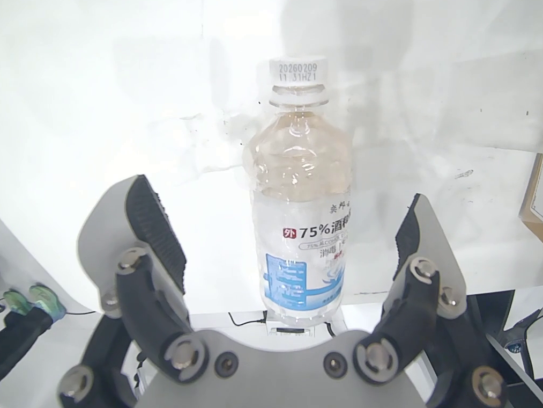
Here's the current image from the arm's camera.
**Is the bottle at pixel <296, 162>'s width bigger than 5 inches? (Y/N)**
N

